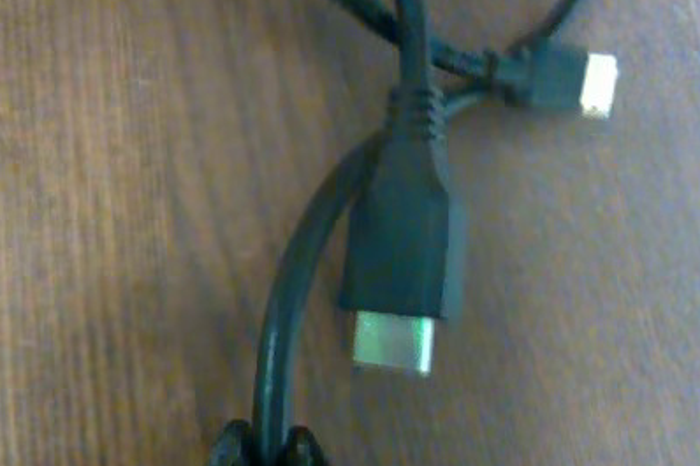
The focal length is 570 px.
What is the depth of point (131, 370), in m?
0.100
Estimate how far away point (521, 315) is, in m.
0.134
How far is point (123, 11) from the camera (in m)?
0.113
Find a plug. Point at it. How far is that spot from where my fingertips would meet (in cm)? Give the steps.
Where the fingertips would meet: pixel (273, 462), depth ≈ 9.5 cm
Plug: pixel (407, 240), depth ≈ 10.3 cm
Forward = object depth − fingertip depth = 10.3 − 9.5 = 0.8 cm
Right of the fingertips ≈ 2.4 cm
Down from the fingertips ≈ -3.7 cm
Straight-line distance = √(forward² + right² + down²) = √(0.8² + 2.4² + (-3.7)²) = 4.5 cm
